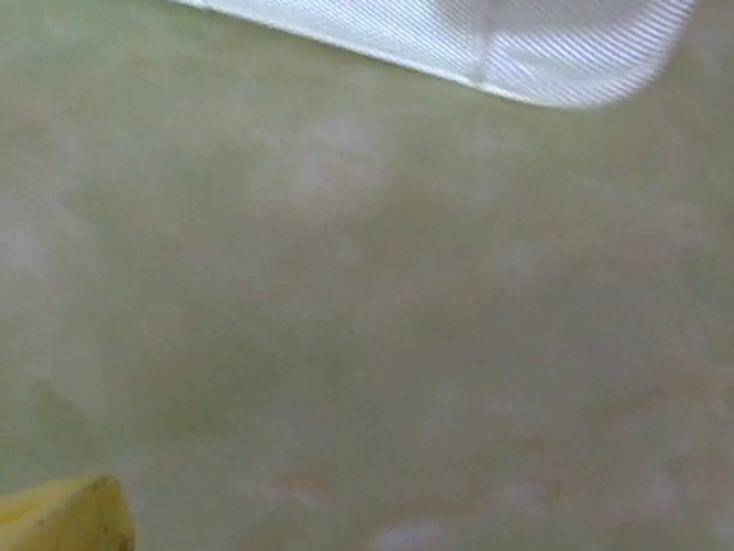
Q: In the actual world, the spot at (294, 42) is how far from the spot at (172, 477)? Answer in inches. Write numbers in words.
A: Five inches
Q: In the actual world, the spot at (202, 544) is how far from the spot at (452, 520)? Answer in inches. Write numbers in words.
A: Two inches
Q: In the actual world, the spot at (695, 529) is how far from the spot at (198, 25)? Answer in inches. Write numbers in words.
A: Seven inches
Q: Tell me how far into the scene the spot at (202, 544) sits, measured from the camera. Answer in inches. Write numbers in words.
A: Six inches
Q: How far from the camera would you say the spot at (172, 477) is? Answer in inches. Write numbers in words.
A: Six inches
